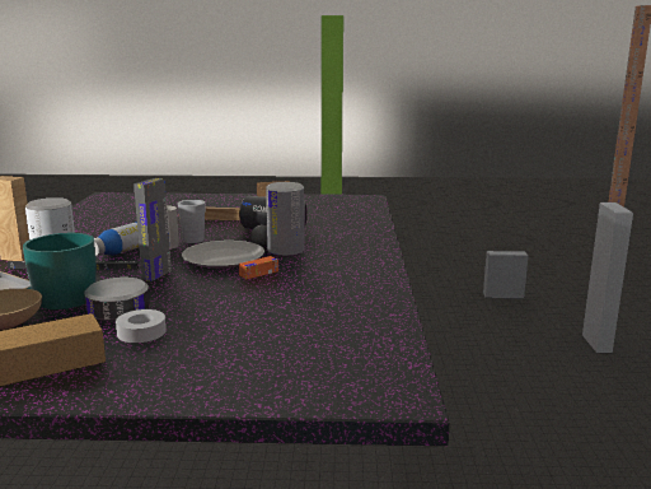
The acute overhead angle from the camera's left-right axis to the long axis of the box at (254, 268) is 38°.
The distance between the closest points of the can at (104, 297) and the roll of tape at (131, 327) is 16 mm.
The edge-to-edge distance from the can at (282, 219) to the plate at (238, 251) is 11 mm.
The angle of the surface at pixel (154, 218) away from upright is 0°.
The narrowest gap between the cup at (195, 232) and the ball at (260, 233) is 96 mm.
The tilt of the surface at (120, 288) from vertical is 90°.
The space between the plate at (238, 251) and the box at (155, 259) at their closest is 29 mm.
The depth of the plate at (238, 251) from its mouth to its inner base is 10 mm.
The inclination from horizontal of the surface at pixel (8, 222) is 90°.
